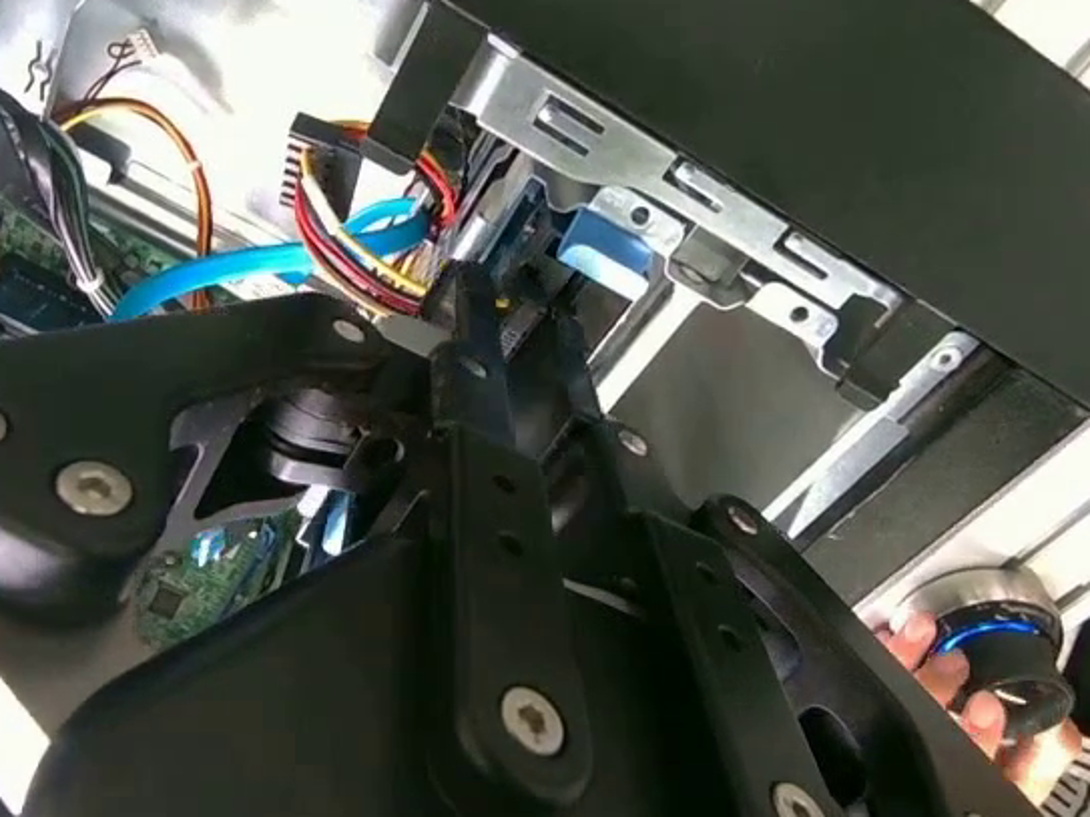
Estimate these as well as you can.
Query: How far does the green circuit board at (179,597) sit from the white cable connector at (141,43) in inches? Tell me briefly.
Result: Best guess: 10.4 inches.
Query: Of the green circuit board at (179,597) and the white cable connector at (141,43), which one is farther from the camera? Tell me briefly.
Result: The green circuit board, I'd say.
